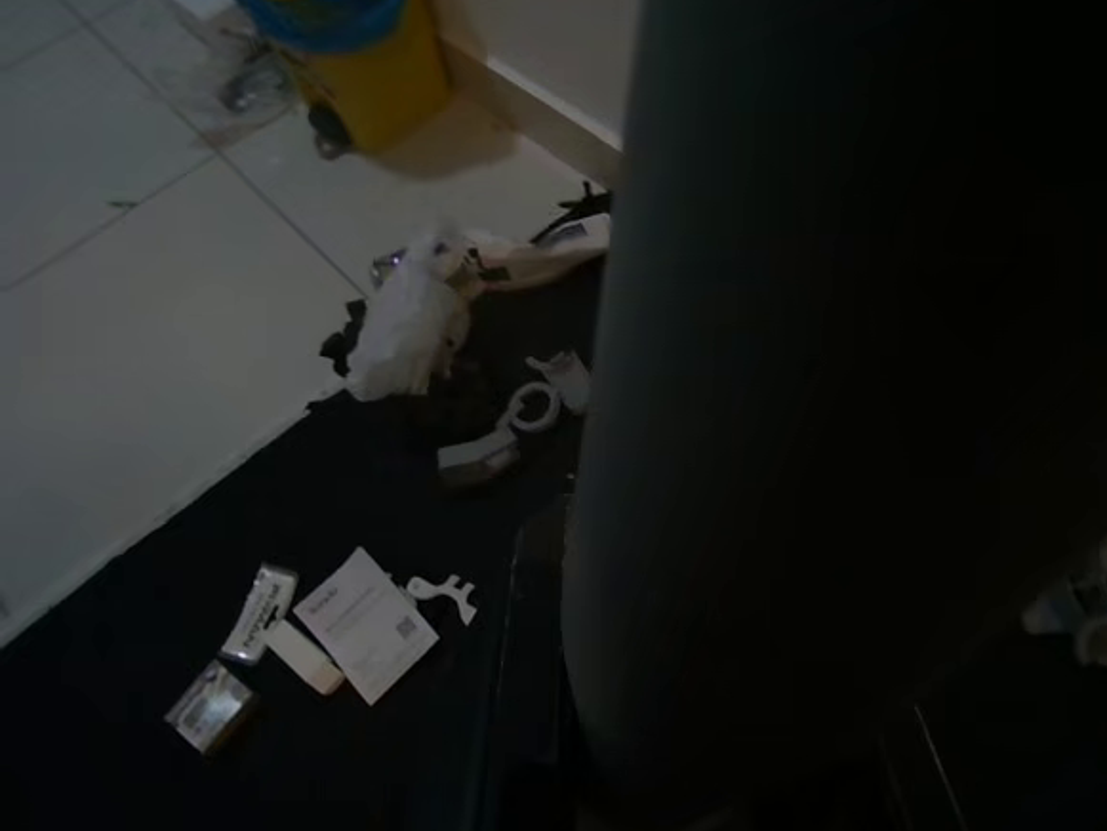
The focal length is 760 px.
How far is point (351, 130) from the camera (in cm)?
85.7
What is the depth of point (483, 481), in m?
0.64
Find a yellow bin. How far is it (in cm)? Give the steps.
Pixel: (387, 86)
Opposite edges: (310, 106), (438, 52)
Span in pixels = √((438 − 310)² + (106 − 52)²) = 139 px
Actual span ≈ 16.1 cm
Distance from the camera = focal length × actual span / span in pixels = 760 × 16.1 / 139 = 88.0 cm
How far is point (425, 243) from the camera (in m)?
0.67
